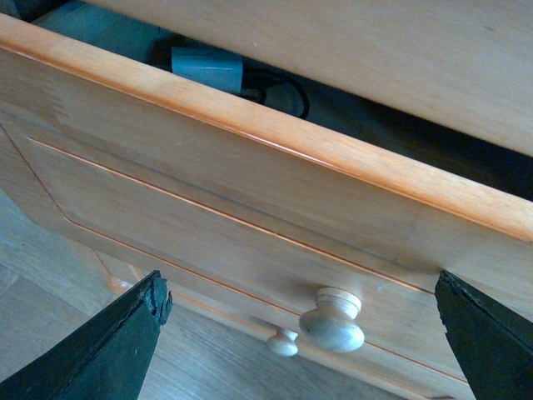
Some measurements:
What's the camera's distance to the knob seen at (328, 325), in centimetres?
around 11.4 centimetres
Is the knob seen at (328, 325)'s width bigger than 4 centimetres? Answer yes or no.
no
